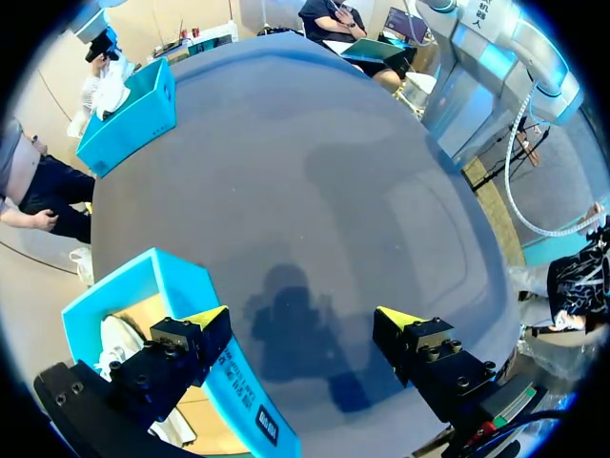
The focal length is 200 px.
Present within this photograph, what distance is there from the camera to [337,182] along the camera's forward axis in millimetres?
371

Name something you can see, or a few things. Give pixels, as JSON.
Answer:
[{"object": "box wall", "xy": [206, 306]}]

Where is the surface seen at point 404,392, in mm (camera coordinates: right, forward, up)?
(188, 251, -296)

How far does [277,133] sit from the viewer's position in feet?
1.330

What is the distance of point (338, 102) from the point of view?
455 millimetres

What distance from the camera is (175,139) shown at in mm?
396

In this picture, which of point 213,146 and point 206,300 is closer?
point 206,300

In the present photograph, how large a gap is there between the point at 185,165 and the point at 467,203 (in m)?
0.679

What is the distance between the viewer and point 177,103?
449 mm

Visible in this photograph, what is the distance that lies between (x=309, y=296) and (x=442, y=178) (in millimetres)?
416

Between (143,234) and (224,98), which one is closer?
(143,234)

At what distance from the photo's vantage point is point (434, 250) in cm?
33.9

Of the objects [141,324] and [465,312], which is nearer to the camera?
[141,324]

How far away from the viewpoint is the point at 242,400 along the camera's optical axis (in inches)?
6.80

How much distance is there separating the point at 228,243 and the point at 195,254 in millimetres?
64

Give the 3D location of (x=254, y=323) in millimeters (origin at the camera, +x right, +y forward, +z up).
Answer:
(-77, 286, -141)

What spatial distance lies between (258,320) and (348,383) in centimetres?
18.5

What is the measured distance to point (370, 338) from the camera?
286 mm
